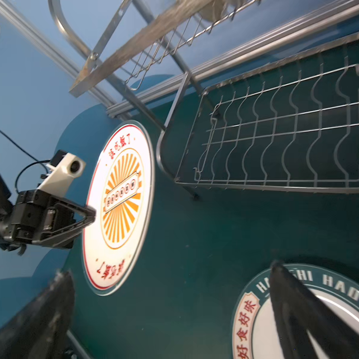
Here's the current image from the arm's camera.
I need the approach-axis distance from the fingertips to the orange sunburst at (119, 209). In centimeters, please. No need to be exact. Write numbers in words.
Thirteen centimetres
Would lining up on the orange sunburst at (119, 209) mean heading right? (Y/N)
N
